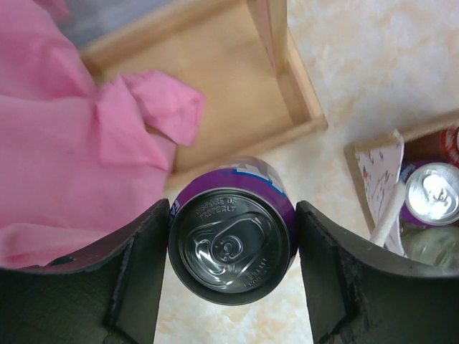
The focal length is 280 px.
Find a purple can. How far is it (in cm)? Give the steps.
Location: (233, 236)
Endpoints: (202, 174), (263, 296)
Apparent size = √((263 − 202)² + (296 − 174)²) = 136 px
Actual size ≈ 6.0 cm
Distance = focal length × actual size / apparent size = 280 × 6.0 / 136 = 12.4 cm
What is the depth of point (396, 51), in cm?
36.6
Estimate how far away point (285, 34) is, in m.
0.279
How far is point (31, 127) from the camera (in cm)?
27.4
